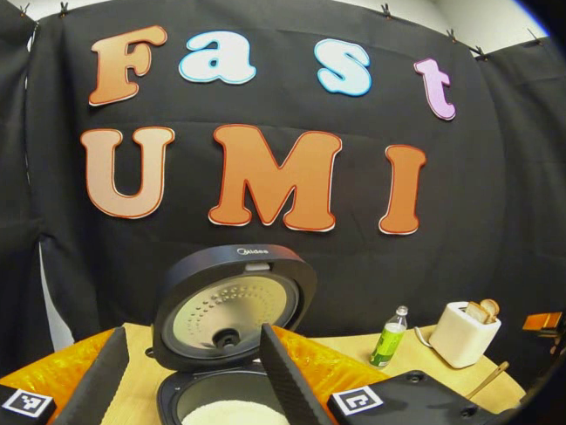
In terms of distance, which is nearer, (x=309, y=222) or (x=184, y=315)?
(x=184, y=315)

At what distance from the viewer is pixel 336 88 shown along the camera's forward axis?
76.1 centimetres

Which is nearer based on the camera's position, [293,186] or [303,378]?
[303,378]

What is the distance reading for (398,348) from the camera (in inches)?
28.07

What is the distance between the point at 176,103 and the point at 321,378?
31.11 inches

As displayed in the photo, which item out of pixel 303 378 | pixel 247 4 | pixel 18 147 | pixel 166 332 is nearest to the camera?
pixel 303 378

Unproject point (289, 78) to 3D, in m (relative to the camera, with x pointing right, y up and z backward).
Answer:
(0.049, 0.434, -0.735)

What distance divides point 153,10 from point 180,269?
96.4 cm

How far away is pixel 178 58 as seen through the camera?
2.213 ft

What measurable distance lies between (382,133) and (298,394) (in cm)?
84.9

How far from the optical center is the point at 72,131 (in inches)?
26.35

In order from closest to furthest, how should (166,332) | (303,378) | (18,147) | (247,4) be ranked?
(303,378), (166,332), (18,147), (247,4)

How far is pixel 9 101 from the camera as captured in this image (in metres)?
0.498

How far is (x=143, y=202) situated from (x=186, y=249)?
7.82 inches

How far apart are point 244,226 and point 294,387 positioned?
2.210 ft

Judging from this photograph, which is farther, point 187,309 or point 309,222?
point 309,222

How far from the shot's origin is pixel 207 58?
27.19 inches

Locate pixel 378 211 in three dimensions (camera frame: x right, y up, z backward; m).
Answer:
(0.298, 0.002, -0.823)

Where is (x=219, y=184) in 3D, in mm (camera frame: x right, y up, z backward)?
(-168, 85, -727)

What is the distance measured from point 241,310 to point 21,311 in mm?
823

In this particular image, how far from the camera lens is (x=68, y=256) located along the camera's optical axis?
73.3 centimetres

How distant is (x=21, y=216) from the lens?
0.590m

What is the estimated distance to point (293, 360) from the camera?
112mm
